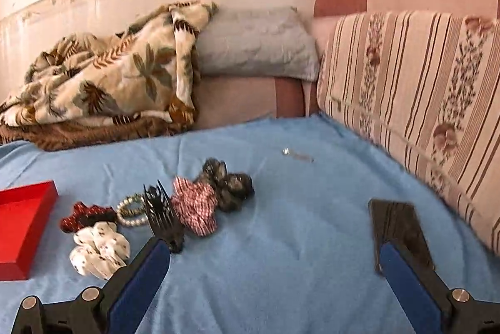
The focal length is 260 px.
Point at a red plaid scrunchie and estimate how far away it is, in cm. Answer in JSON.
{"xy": [195, 201], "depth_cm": 33.5}
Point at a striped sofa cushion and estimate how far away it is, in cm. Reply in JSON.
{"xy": [491, 110], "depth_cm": 25.9}
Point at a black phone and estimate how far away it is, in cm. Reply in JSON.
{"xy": [396, 222], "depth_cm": 34.5}
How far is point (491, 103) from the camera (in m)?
0.257
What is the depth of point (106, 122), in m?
0.602
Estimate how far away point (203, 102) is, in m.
0.717
